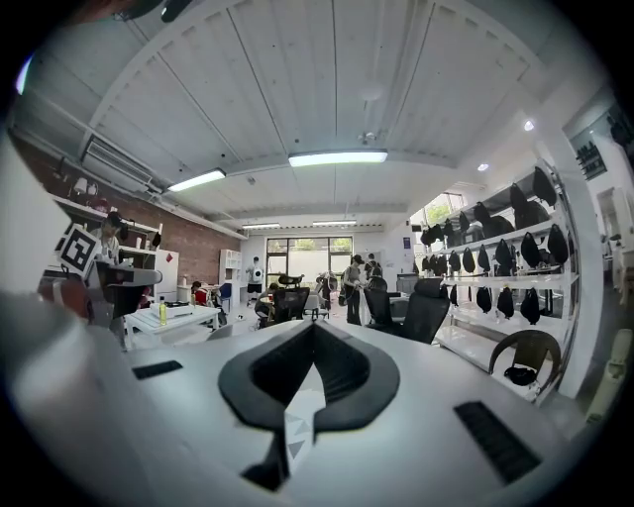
(1) The surface at (229, 260) to the surface at (419, 182), how far (m)?
Solution: 5.69 m
(2) Guess how far the surface at (305, 178) is from the lens. In m, please.
Solution: 2.60 m
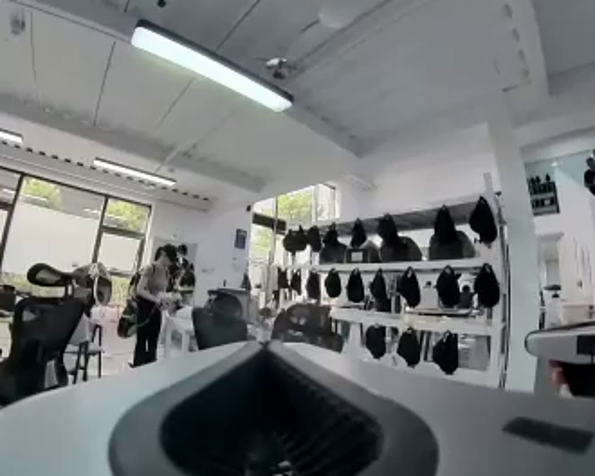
(3) The surface at (329, 175) to the surface at (197, 83), how far (m)?
Solution: 2.01 m
(4) Guess how far the surface at (197, 329) is from the lens. In m, please.
Solution: 1.73 m
